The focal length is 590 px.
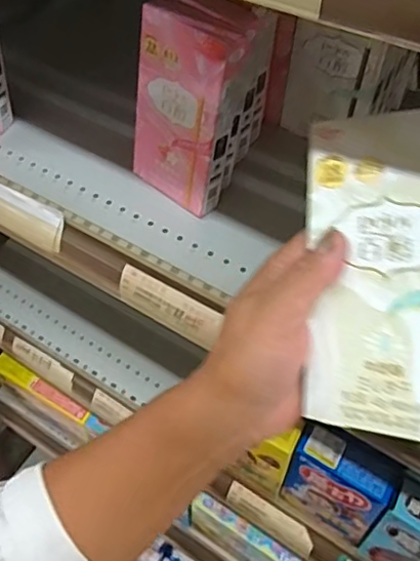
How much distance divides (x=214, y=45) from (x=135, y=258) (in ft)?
0.59

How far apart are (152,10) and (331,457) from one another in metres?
0.42

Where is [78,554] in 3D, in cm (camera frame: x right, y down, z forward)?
(-7.1, 14.5, 33.4)

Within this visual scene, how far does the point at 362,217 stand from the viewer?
1.040ft

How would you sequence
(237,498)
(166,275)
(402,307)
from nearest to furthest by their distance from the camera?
(402,307)
(166,275)
(237,498)

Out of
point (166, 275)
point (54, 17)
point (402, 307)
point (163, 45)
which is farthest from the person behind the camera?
point (54, 17)

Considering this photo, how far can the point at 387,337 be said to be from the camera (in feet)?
1.00

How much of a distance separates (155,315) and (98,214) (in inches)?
4.04

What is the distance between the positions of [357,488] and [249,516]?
0.18m

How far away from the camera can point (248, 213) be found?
23.58 inches

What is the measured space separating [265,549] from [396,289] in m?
0.60

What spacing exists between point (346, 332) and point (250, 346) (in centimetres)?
5.3

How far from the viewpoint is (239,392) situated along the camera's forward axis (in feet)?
1.01

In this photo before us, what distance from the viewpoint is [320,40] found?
50.5 cm

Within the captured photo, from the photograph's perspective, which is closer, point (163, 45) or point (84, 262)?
point (163, 45)

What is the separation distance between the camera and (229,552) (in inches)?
36.00

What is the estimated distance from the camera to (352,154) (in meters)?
0.32

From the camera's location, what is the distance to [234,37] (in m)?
0.40

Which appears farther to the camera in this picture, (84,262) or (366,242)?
(84,262)

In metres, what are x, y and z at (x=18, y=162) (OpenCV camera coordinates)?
(-0.182, -0.112, 0.544)

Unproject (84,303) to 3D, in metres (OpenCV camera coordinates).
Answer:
(-0.198, 0.033, 0.930)

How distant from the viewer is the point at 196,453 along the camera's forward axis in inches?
12.85

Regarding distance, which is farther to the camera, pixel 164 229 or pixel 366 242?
pixel 164 229
